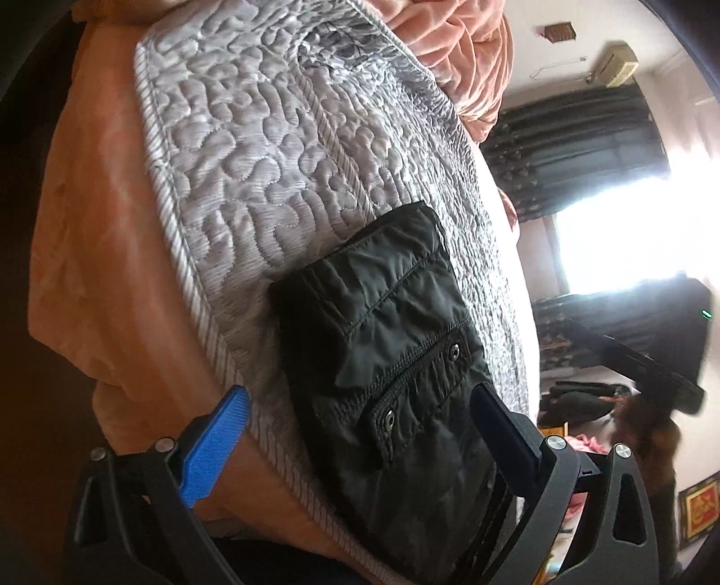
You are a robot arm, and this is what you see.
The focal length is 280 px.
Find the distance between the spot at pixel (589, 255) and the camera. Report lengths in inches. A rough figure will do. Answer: 98 inches from the camera.
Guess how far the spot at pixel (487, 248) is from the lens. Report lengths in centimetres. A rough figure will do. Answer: About 53 centimetres.
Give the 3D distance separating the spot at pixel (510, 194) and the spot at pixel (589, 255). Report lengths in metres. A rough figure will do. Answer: Looks like 1.31 metres.
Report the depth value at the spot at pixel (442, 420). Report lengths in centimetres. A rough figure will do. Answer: Close to 19 centimetres.
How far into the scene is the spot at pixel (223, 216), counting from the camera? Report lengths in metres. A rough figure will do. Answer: Around 0.12 metres.
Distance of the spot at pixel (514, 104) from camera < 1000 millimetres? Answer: no
